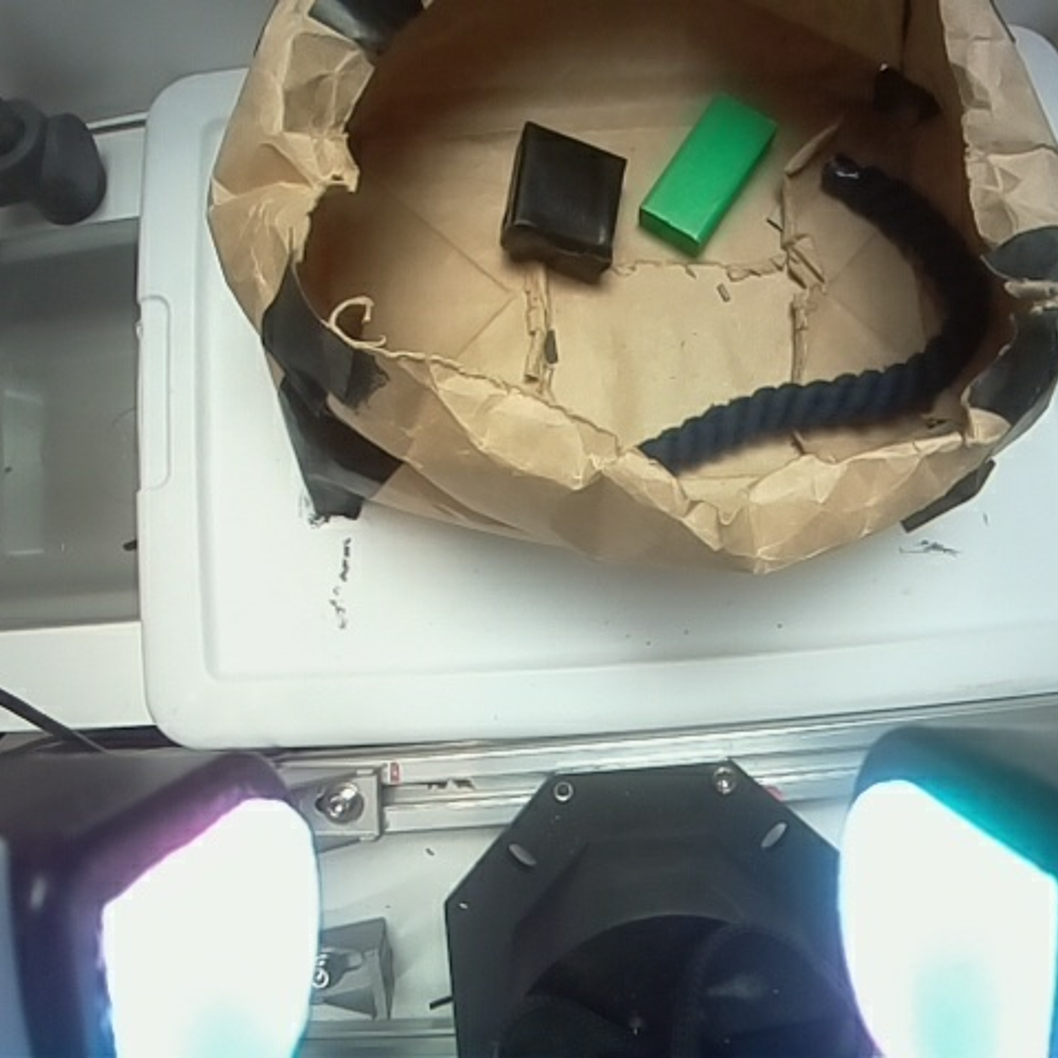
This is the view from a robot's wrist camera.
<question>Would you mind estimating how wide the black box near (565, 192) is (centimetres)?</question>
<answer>approx. 4.2 cm</answer>
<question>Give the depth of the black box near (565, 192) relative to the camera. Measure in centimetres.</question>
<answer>approx. 27.6 cm</answer>
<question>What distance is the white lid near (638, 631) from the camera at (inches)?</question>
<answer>approx. 11.4 in</answer>
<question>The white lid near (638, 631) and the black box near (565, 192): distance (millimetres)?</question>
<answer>approx. 173 mm</answer>
